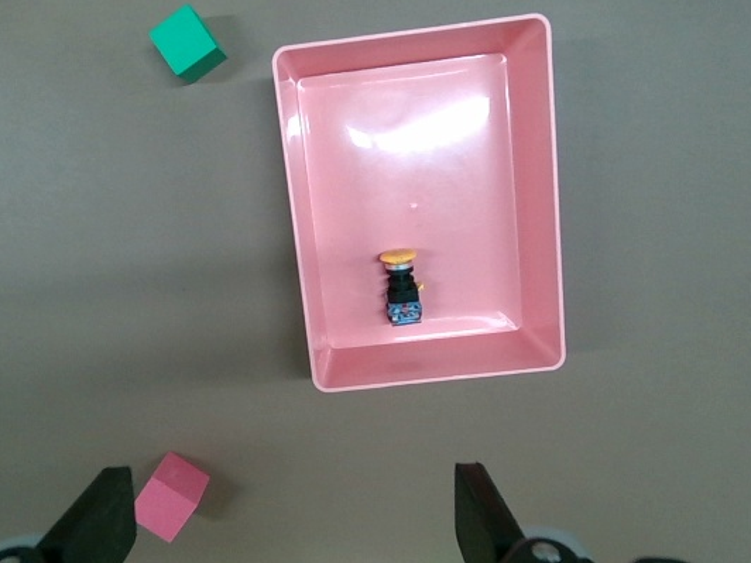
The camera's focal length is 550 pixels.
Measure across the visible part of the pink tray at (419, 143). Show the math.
True size ≈ 32.0 cm
Edge pixels: (409, 31), (453, 377)
Apparent size = √((453 − 409)² + (377 − 31)²) = 349 px
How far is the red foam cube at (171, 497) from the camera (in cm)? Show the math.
True size ≈ 6.0 cm
Edge pixels: (148, 482), (193, 512)
Apparent size = √((193 − 148)² + (512 − 482)²) = 54 px
Depth = focal length × true size ÷ apparent size = 550 × 6.0 ÷ 54 = 61.1 cm
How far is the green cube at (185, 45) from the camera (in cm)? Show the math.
True size ≈ 5.0 cm
Edge pixels: (165, 60), (208, 30)
Apparent size = √((208 − 165)² + (60 − 30)²) = 52 px
Depth = focal length × true size ÷ apparent size = 550 × 5.0 ÷ 52 = 52.9 cm
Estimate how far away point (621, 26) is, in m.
0.54
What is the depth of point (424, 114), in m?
0.56
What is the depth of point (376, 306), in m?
0.61
